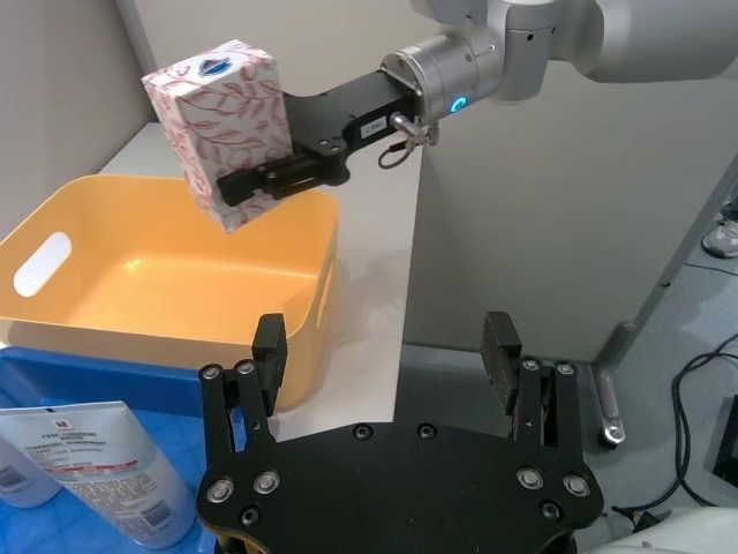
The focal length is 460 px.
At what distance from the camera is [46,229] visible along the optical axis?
428 millimetres

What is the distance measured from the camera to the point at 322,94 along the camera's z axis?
0.31 m

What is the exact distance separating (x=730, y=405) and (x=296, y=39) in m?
1.33

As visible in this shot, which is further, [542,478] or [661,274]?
[661,274]

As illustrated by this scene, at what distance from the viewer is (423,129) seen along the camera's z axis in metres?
0.33

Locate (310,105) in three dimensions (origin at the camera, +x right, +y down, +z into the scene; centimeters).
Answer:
(-3.8, -11.4, 30.1)

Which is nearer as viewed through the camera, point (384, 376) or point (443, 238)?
point (384, 376)

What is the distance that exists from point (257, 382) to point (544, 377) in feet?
0.31

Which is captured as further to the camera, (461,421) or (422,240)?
(461,421)

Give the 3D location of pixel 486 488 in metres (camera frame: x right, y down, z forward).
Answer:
(0.028, 0.051, 0.108)

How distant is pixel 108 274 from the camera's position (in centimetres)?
50.2

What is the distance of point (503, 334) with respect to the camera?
165 mm

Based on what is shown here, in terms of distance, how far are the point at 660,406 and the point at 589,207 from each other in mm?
660

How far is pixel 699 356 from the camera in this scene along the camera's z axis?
126.4 cm

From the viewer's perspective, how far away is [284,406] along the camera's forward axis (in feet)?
1.36

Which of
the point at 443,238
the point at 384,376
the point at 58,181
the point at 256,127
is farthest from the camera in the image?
the point at 443,238

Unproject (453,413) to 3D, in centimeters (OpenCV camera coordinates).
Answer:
(21.5, 34.3, 114.3)

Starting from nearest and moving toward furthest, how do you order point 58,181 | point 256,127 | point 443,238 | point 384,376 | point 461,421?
point 256,127
point 384,376
point 58,181
point 443,238
point 461,421

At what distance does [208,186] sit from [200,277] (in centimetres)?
28.2

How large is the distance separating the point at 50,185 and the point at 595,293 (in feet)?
3.26

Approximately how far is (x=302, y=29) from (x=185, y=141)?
1.635ft

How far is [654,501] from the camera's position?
0.97 metres

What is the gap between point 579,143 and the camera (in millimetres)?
729
